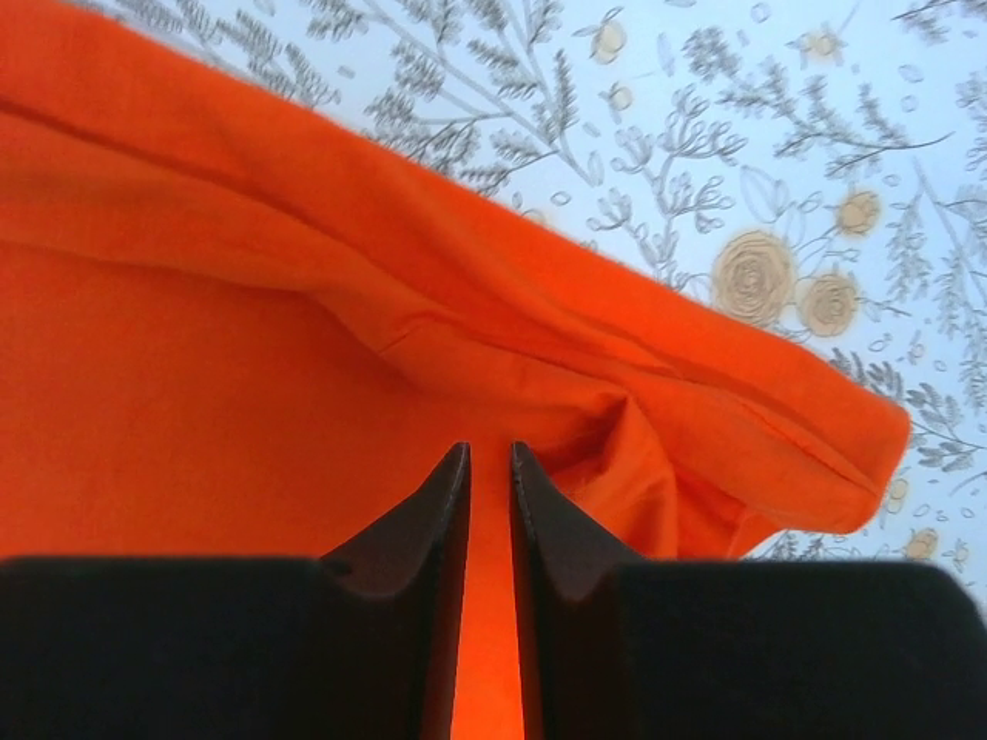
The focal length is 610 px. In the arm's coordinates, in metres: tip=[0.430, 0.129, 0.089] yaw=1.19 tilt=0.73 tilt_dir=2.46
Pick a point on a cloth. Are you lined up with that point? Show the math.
Cloth: at (258, 319)
Spot straight below the gripper: (446, 403)
Error right in the picture ≈ -0.059 m
Error up in the picture ≈ 0.029 m
Picture right, in the arm's axes = (cos(yaw), sin(yaw)) = (cos(1.19), sin(1.19)) = (0.372, 0.928)
Picture up, in the arm's axes = (-sin(yaw), cos(yaw)) = (-0.928, 0.372)
Move = error right · picture right + error up · picture up = -0.059 · (0.372, 0.928) + 0.029 · (-0.928, 0.372) = (-0.049, -0.044) m
Target = tip + move = (0.430, 0.129) + (-0.049, -0.044) = (0.381, 0.085) m
Length of the move = √((-0.049)² + (-0.044)²) = 0.066 m
Lined up (within 0.02 m)? 0.066 ≥ 0.02, so no
